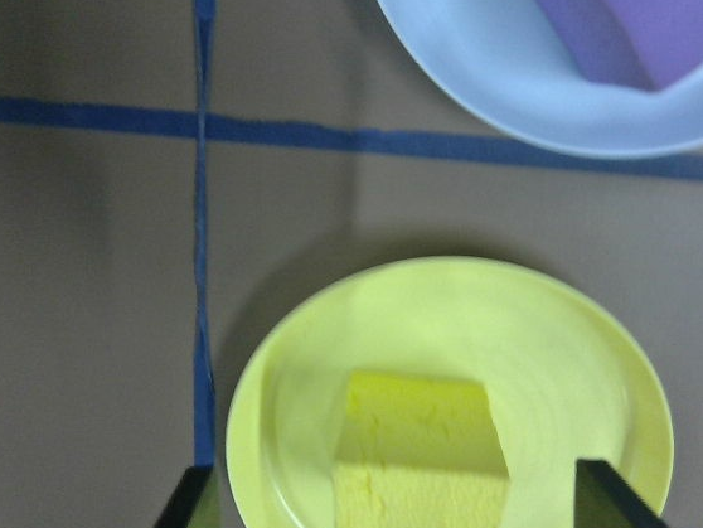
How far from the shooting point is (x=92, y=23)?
0.22 metres

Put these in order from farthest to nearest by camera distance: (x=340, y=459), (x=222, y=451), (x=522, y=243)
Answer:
1. (x=222, y=451)
2. (x=522, y=243)
3. (x=340, y=459)

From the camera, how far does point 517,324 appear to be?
24.5cm

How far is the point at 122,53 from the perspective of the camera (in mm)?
225

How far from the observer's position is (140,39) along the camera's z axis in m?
0.22

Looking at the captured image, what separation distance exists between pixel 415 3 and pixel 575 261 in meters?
0.12

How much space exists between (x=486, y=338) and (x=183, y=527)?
16.2cm

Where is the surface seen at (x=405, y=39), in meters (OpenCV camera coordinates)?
(0.018, -0.076, 0.198)

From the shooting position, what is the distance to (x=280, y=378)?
0.26m

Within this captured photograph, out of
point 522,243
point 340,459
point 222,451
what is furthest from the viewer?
point 222,451

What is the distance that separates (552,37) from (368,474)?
0.17 metres

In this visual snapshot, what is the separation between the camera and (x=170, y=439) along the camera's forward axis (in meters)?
0.28

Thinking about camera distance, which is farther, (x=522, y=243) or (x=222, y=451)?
(x=222, y=451)

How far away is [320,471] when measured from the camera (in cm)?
27.4

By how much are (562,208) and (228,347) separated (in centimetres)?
15.4

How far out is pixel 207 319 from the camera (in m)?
0.26

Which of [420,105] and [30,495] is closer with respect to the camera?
[420,105]

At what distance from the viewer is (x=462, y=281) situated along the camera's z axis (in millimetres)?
238

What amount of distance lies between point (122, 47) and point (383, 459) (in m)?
0.18

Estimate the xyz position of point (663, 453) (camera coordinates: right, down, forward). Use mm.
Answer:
(134, 81, 250)

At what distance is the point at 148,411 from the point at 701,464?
0.26 metres

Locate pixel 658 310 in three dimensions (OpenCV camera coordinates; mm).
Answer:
(128, 19, 243)
